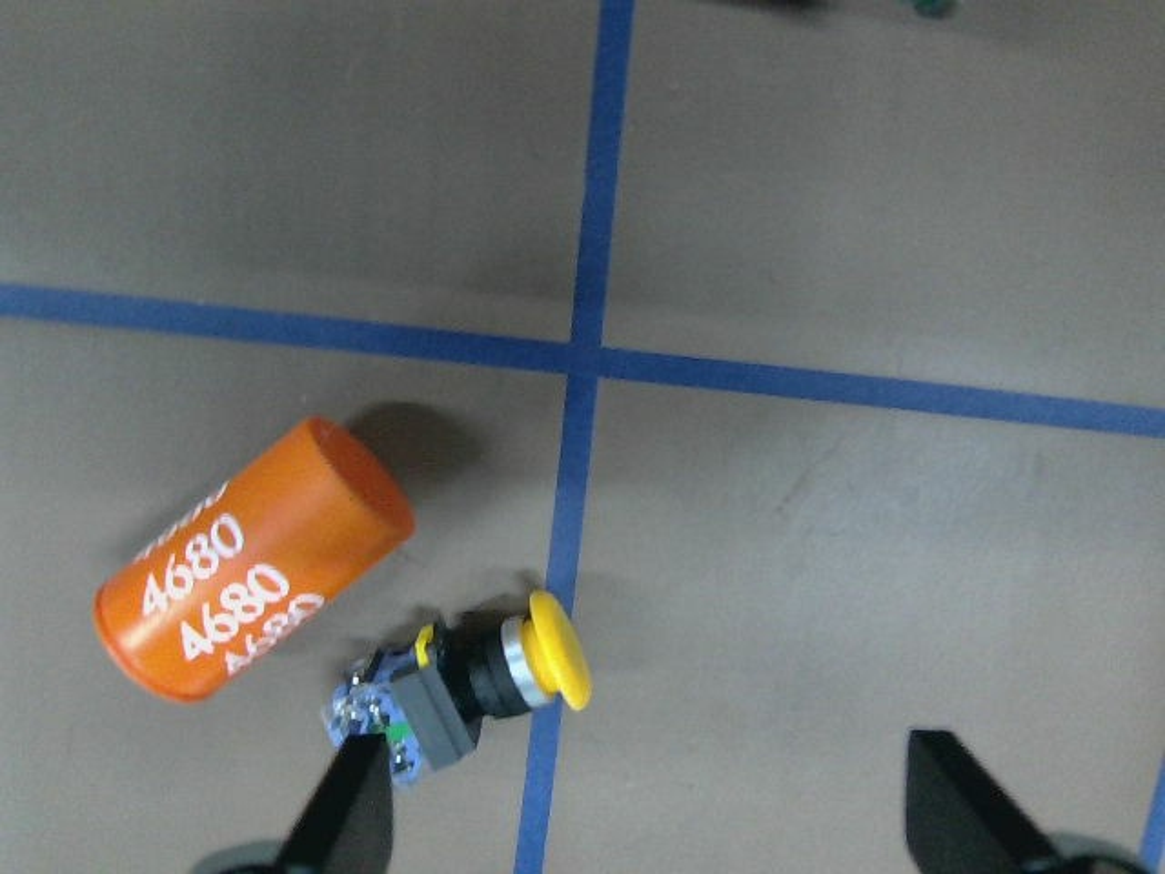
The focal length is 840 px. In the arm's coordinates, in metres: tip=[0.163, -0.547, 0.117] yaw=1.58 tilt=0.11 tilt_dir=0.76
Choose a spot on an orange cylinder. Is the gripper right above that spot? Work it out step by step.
Orange cylinder: at (264, 550)
Spot straight below the gripper: (597, 547)
Offset right in the picture: about -0.092 m
Offset up in the picture: about 0.018 m
Picture right, in the arm's axes = (cos(yaw), sin(yaw)) = (cos(1.58), sin(1.58)) = (-0.009, 1.000)
Picture up, in the arm's axes = (-sin(yaw), cos(yaw)) = (-1.000, -0.009)
Move = offset right * picture right + offset up * picture up = -0.092 * (-0.009, 1.000) + 0.018 * (-1.000, -0.009) = (-0.017, -0.092) m
Goal = tip + move = (0.163, -0.547) + (-0.017, -0.092) = (0.146, -0.639) m
Distance to move = sqrt((-0.017)^2 + (-0.092)^2) = 0.094 m
Lined up (within 0.02 m)? 0.094 >= 0.02, so no
